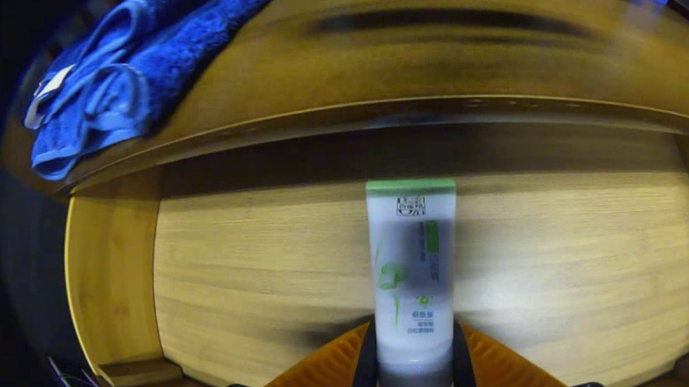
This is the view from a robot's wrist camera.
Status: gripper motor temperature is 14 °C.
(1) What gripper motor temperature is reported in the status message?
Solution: The reported gripper motor temperature is 14 °C.
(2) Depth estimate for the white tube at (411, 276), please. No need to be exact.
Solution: 0.11 metres
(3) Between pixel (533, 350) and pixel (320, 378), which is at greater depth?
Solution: pixel (533, 350)
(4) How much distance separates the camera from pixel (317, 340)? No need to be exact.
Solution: 0.16 metres
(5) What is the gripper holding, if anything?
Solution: A white tube with green markings
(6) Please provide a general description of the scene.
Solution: The view looks down into a light wooden drawer with a tube positioned over it. Blue fabric rests on the wooden surface at the upper left. Orange gripper parts are visible at the bottom edge of the view.
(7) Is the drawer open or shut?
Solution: The drawer is open.
